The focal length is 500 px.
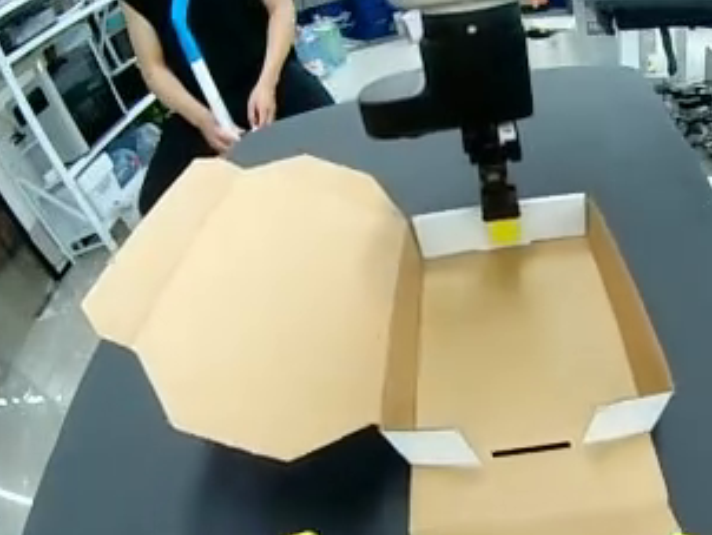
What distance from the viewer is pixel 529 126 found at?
55.4 cm

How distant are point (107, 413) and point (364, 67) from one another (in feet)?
12.258

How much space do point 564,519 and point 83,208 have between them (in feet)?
10.284

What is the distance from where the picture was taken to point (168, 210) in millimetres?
332

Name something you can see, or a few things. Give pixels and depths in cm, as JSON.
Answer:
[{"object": "box", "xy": [517, 345], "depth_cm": 31.8}]

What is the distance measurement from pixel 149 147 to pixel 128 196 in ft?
1.607

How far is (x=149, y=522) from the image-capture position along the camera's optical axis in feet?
1.114

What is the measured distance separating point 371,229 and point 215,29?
46.06 inches

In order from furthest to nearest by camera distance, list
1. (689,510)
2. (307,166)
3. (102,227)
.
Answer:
1. (102,227)
2. (307,166)
3. (689,510)

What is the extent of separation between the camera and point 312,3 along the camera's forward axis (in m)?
4.378

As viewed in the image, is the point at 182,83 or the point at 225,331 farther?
the point at 182,83

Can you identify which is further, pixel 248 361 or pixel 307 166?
pixel 307 166

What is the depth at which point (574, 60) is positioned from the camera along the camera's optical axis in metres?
1.956

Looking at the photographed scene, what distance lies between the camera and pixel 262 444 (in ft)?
0.766

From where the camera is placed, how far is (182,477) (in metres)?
0.358

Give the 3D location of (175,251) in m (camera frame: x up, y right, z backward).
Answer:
(0.015, -0.118, -0.311)

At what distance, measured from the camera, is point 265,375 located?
0.857 feet

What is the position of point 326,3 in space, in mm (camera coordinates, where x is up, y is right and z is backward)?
(2525, -439, -4325)
